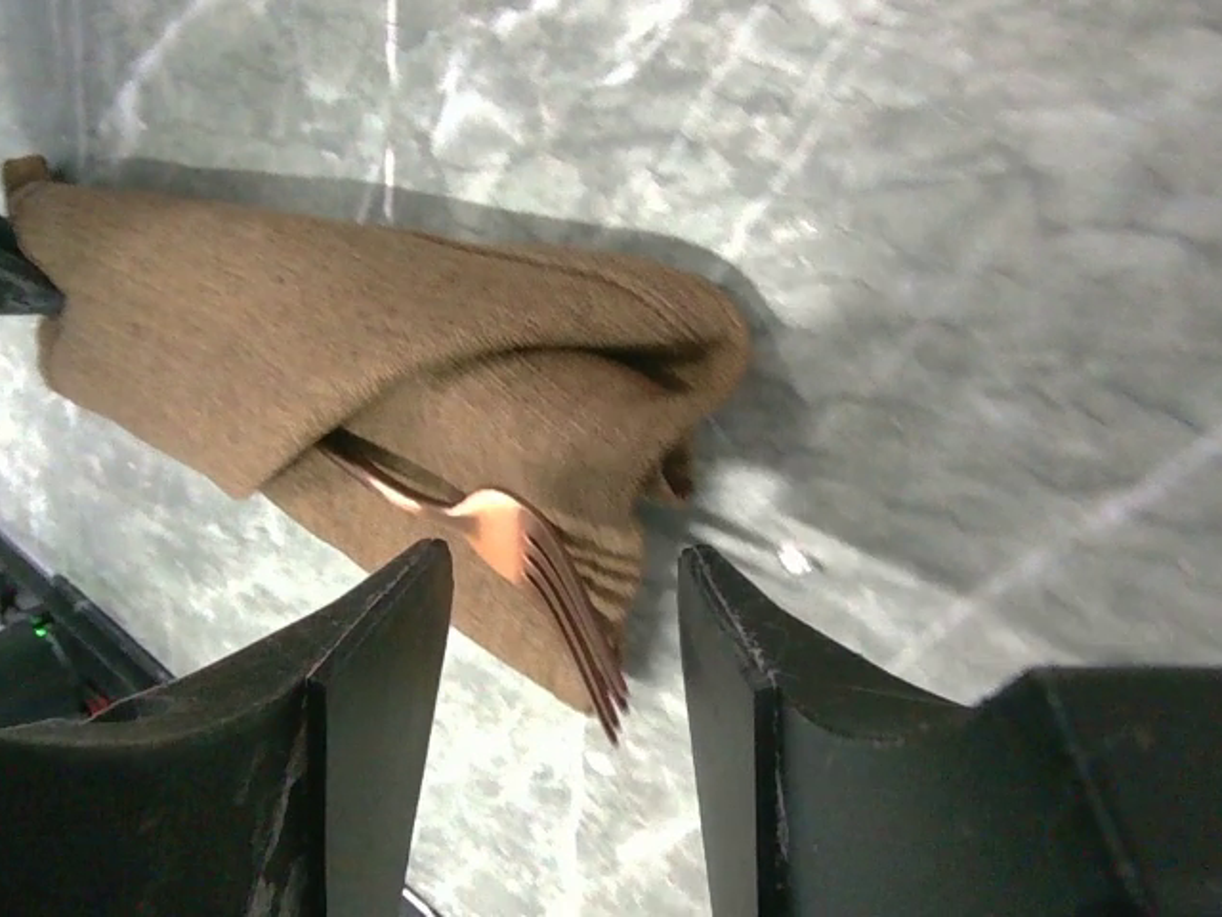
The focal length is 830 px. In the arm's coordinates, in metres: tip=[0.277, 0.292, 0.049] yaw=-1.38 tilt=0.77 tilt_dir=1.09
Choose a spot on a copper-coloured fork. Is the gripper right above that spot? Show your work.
Copper-coloured fork: pixel (537, 556)
Going straight down, the gripper lands at: (620, 522)
Error right in the image ≈ -0.019 m
Error up in the image ≈ -0.013 m
Image right, in the arm's axes = (cos(yaw), sin(yaw)) = (cos(-1.38), sin(-1.38)) = (0.190, -0.982)
Image up, in the arm's axes = (-sin(yaw), cos(yaw)) = (0.982, 0.190)
Move = error right · image right + error up · image up = -0.019 · (0.190, -0.982) + (-0.013) · (0.982, 0.190) = (-0.016, 0.016) m
New position = tip + move = (0.277, 0.292) + (-0.016, 0.016) = (0.261, 0.308) m
Length of the move = √((-0.016)² + 0.016²) = 0.023 m
Lined up (within 0.02 m)? 0.023 ≥ 0.02, so no
